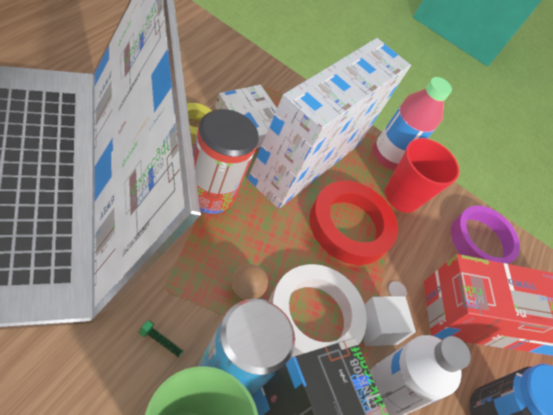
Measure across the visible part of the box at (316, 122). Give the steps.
True size ~ 24.8 cm
Edge pixels: (247, 178), (399, 56)
Apparent size = sqrt((399 - 247)**2 + (178 - 56)**2) = 195 px
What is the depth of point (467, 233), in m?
0.707
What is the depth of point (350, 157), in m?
0.755
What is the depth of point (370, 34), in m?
2.112
